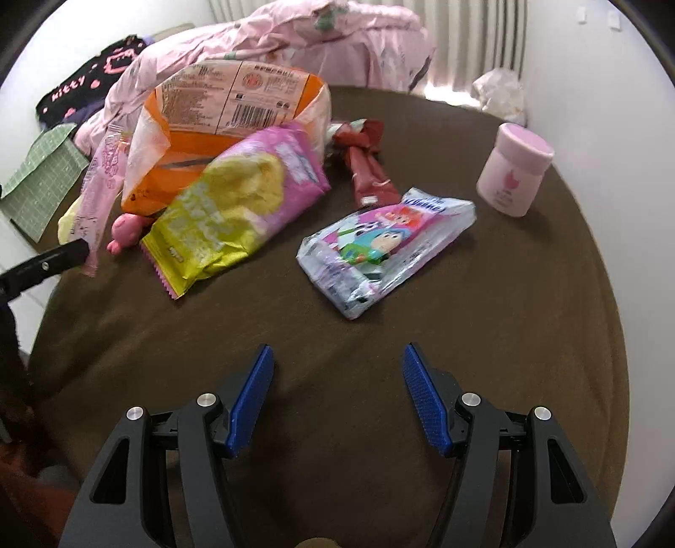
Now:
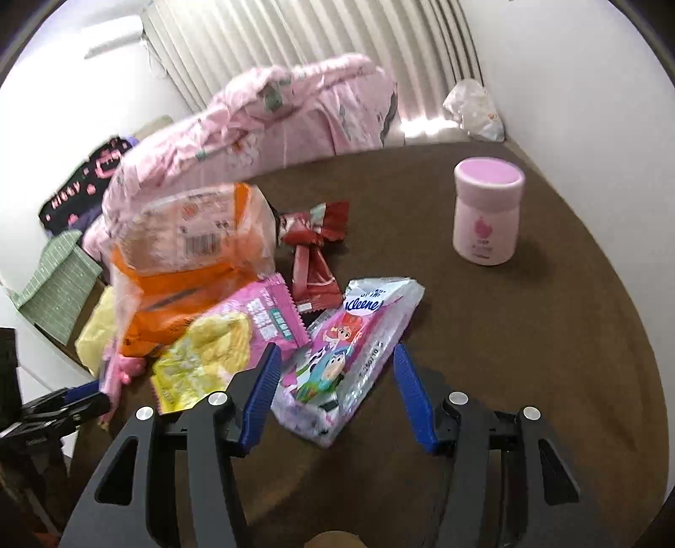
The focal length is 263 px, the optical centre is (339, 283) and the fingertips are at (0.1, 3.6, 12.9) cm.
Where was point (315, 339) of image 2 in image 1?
[366, 214]
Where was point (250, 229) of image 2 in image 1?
[312, 120]
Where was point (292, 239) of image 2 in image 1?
[347, 139]
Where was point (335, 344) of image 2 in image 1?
[390, 224]
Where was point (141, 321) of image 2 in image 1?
[154, 179]
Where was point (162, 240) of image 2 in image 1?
[210, 98]
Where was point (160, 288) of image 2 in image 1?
[189, 146]
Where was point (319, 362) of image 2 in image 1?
[368, 231]
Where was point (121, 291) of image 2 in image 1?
[142, 141]
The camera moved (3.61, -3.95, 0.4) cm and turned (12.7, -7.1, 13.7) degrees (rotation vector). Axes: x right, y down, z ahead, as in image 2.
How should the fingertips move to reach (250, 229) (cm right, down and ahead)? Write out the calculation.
In image 1: (312, 120)
Lens distortion: too large to triangulate
Depth by eye ~ 18.6 cm
Right of the camera ~ -6.6 cm
Down from the camera ~ -4.0 cm
Offset = (right, down, depth) - fingertips = (-6.6, -4.0, 18.6) - (0.1, 3.6, 12.9) = (-6.7, -7.6, 5.7) cm
Between the fingers? no
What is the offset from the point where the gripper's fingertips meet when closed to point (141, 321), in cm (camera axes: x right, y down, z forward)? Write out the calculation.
In image 1: (154, 179)
Lens distortion: too large to triangulate
Depth by eye ~ 16.3 cm
Right of the camera ~ -15.8 cm
Down from the camera ~ 3.0 cm
Offset = (right, down, depth) - fingertips = (-15.8, 3.0, 16.3) - (0.1, 3.6, 12.9) = (-15.9, -0.6, 3.4) cm
Between the fingers? no
